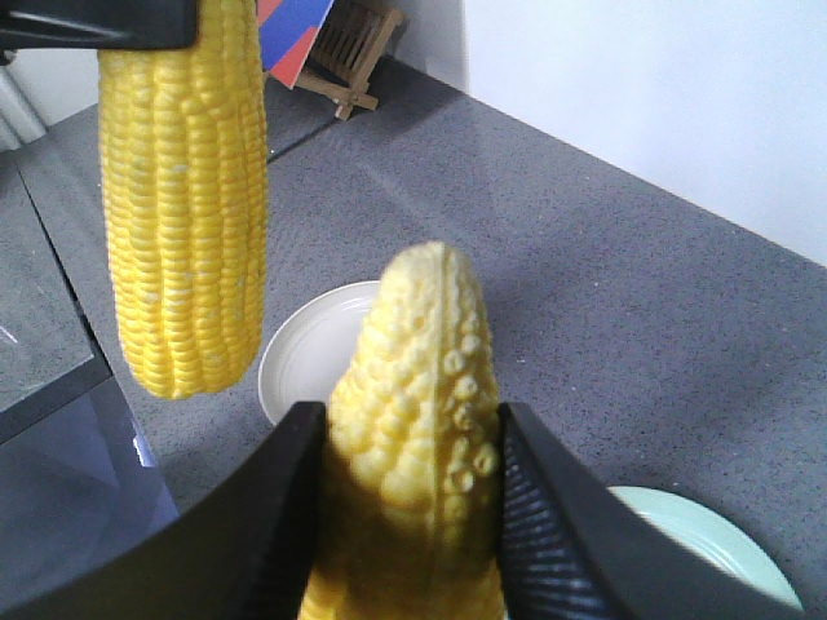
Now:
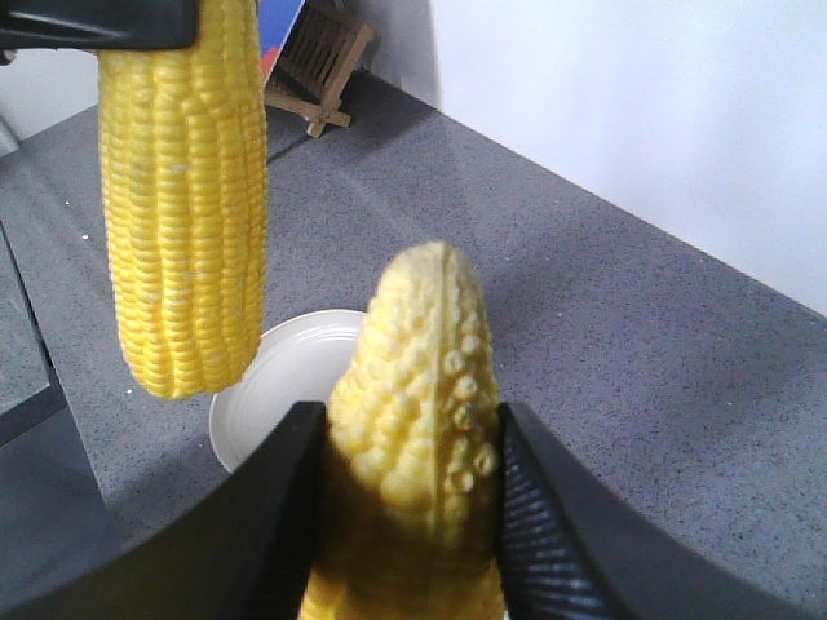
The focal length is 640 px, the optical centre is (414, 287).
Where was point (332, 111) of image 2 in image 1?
[360, 94]
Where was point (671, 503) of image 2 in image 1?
[715, 456]
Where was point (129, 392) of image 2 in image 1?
hidden
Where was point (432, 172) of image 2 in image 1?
[461, 152]
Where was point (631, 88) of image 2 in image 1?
[666, 62]
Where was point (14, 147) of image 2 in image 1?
[42, 133]
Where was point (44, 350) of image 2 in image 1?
[86, 324]
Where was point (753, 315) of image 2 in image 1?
[788, 282]
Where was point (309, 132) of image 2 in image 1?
[337, 114]
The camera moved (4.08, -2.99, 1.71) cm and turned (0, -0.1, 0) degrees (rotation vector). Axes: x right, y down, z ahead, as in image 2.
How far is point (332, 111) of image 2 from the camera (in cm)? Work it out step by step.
In image 1: (360, 94)
Lens distortion: small
Without the rotation = (360, 94) rotated by (0, 0.1, 0) degrees = (361, 94)
Disparity in x = 361 - 332 = 29 px
Pixels from centre = 361 - 414 = -53 px
Depth = (focal length · move right - pixels from centre · move ahead) / disparity = (640 · 4.08 - (-53) · 1.71) / 29 = (2611.2 - (-90.63)) / 29 = 2701.83 / 29 = 93.2 cm
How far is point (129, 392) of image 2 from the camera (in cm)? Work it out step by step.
In image 1: hidden, so can't triangulate
Depth ≈ 67.7 cm
